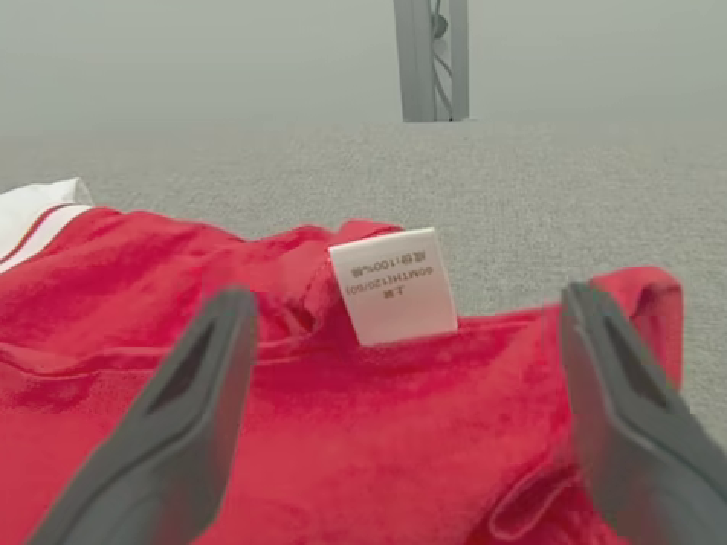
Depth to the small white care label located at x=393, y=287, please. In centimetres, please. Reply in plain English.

Around 17.5 centimetres.

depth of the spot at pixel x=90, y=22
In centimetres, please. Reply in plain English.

It's about 79.2 centimetres away.

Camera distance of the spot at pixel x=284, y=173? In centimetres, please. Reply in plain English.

Approximately 40.3 centimetres.

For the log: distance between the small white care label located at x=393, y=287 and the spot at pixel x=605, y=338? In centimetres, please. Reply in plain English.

About 8.7 centimetres, straight-line.

